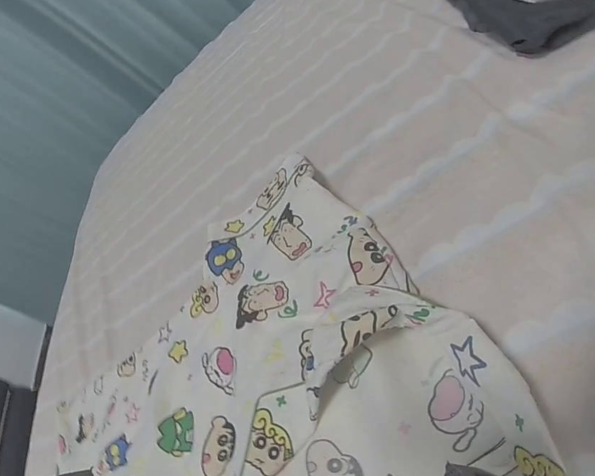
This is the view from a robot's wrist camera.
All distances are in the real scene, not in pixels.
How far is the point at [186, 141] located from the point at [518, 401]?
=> ~72.1 centimetres
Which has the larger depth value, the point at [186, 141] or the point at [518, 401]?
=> the point at [186, 141]
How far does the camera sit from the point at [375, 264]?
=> ~26.0 centimetres
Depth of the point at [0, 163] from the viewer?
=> ~135.0 centimetres
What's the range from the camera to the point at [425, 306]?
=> ~20.4 centimetres
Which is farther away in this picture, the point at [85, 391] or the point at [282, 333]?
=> the point at [85, 391]
